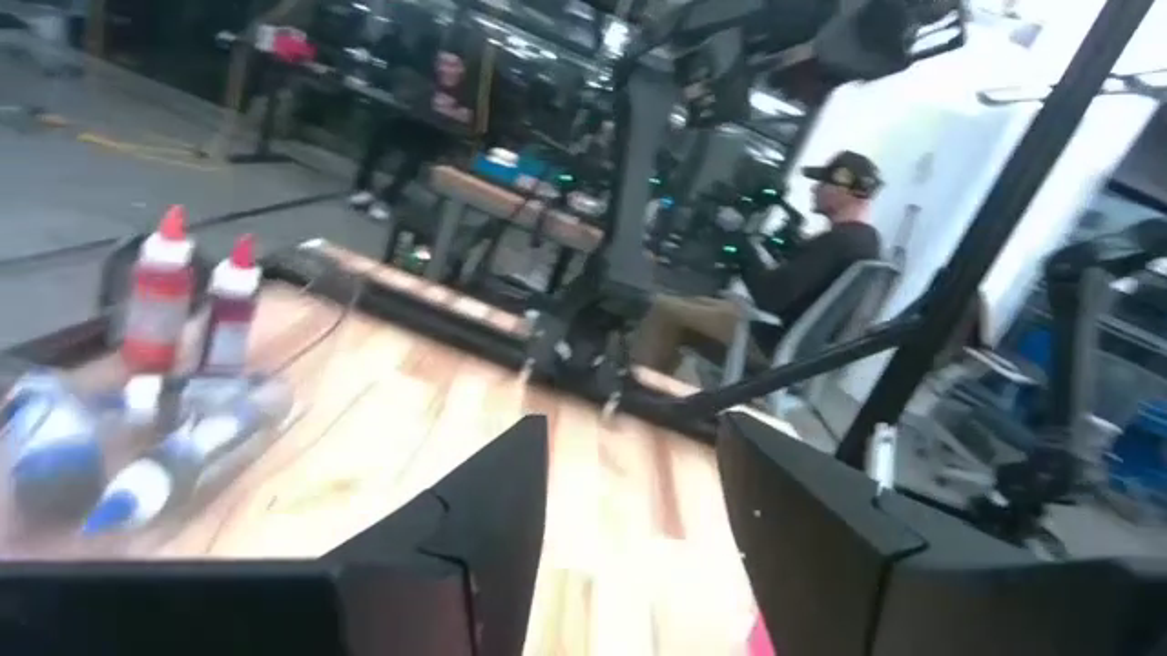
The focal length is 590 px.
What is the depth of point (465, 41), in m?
4.143
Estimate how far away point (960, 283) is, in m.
0.667
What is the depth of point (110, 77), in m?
4.316
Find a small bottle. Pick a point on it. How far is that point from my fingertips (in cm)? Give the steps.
Where the fingertips would meet: at (642, 438), depth ≈ 11.0 cm
Small bottle: at (165, 272), depth ≈ 42.9 cm
Ahead = object depth − fingertip depth = 42.9 − 11.0 = 31.9 cm
Right of the fingertips ≈ -32.0 cm
Down from the fingertips ≈ -6.5 cm
Distance = √(ahead² + right² + down²) = √(31.9² + (-32.0)² + (-6.5)²) = 45.6 cm
